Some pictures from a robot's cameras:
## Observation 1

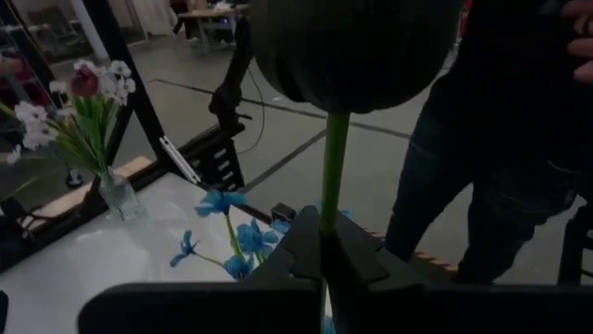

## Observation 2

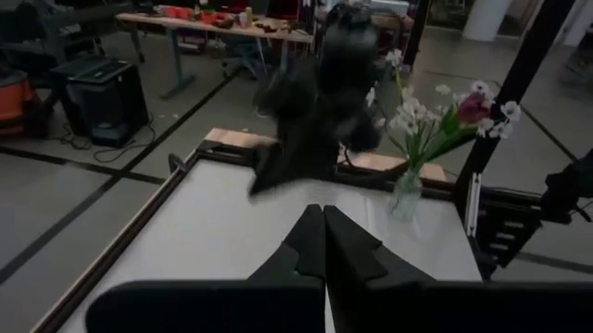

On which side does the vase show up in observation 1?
left
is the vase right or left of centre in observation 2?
right
